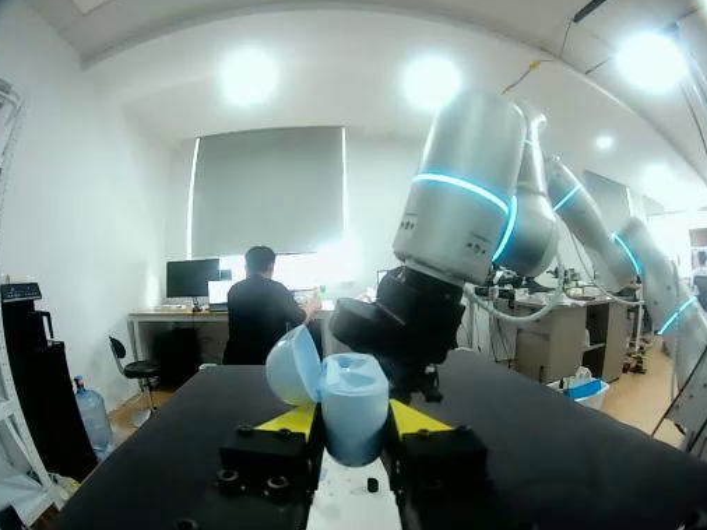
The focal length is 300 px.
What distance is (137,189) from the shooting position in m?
1.991

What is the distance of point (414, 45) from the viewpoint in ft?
5.128

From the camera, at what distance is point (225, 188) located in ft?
8.553

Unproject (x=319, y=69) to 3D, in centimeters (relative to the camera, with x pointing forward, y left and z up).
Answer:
(183.3, 24.9, 146.7)

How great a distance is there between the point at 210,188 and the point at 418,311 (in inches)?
113.30

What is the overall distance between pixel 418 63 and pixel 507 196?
6.993 ft

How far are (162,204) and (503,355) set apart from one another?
3317 mm

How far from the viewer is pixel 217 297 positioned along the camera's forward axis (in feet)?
6.869

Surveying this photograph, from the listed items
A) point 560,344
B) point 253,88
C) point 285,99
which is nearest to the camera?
point 560,344

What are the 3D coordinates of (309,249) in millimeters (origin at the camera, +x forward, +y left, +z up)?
(2683, 403, 144)

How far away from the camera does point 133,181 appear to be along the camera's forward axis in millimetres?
1922

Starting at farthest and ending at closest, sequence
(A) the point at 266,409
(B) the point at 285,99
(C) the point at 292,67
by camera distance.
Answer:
(B) the point at 285,99 → (C) the point at 292,67 → (A) the point at 266,409

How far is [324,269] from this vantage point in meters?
2.471

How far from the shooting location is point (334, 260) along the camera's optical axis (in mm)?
2675

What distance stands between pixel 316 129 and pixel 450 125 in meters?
2.833

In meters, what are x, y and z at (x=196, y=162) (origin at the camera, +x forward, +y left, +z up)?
(2.580, 1.592, 1.077)

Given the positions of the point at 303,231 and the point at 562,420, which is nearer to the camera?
the point at 562,420

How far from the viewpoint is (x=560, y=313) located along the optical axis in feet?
4.652

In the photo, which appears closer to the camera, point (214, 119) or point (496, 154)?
point (496, 154)

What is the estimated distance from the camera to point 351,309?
9.79 inches

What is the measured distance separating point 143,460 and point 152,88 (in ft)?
8.064

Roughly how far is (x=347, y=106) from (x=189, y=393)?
258.9 cm

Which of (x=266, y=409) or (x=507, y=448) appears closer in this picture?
(x=507, y=448)
